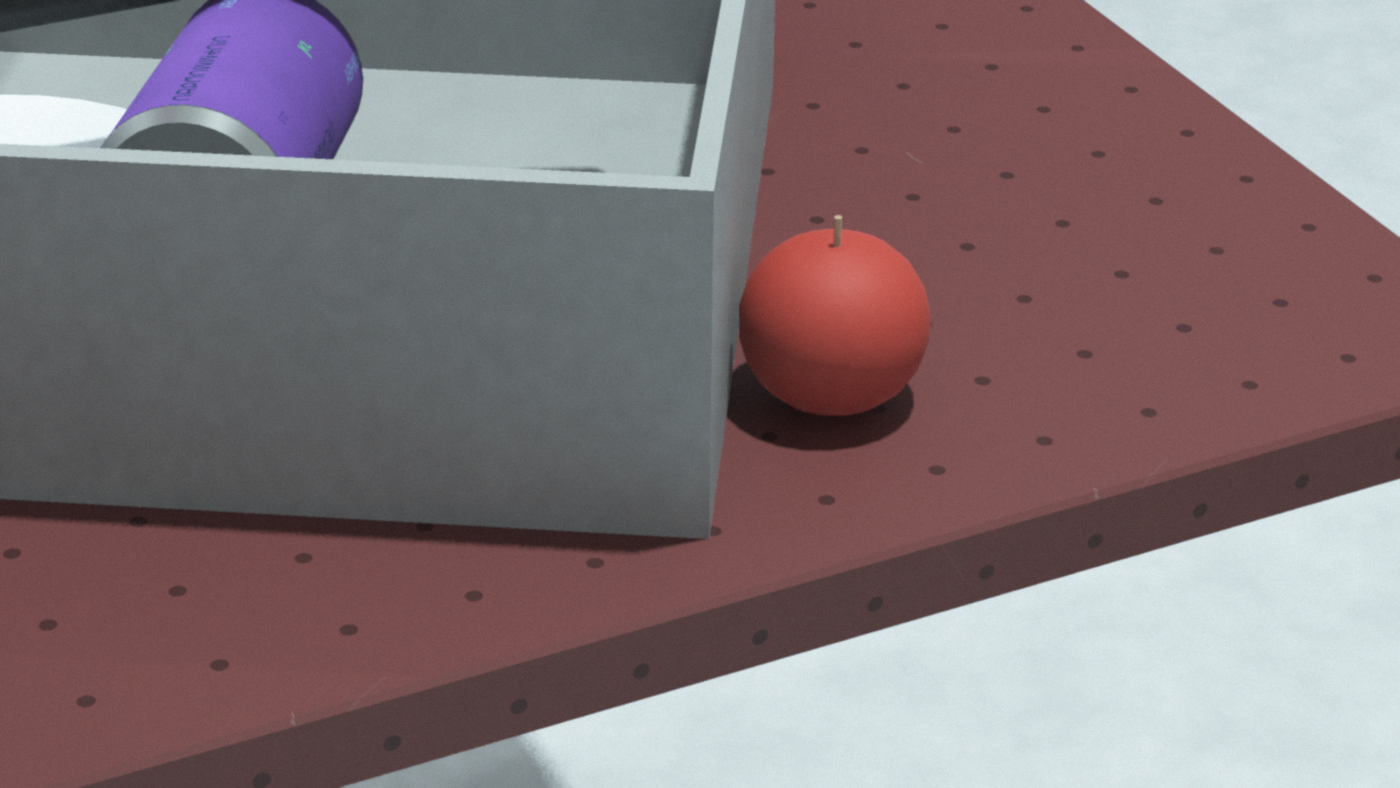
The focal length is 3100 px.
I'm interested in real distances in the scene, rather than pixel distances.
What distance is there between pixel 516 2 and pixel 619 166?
0.088m

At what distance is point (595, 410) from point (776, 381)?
81 millimetres

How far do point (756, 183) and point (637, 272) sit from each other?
0.729 ft

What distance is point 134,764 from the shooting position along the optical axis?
847 mm

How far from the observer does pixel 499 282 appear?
0.894 m

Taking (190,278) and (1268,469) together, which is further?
(1268,469)

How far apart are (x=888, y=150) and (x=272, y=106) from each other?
261mm

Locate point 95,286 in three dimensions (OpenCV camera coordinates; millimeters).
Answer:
(-177, -31, 907)

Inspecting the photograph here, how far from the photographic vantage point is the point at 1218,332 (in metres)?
1.040

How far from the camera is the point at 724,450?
978mm

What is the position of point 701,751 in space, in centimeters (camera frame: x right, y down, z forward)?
(0.1, 23.3, 201.9)

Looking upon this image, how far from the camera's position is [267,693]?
872mm

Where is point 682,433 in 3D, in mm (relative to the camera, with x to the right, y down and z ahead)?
(-5, 12, 917)

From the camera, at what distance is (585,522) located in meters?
0.938

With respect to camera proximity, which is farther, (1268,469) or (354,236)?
(1268,469)

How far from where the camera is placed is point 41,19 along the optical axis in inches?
41.57

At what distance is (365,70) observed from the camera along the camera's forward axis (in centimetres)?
119.0

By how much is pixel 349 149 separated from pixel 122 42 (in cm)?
11.9

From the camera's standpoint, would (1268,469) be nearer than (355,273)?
No

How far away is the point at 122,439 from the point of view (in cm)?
93.6

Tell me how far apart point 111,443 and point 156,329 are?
0.045 metres
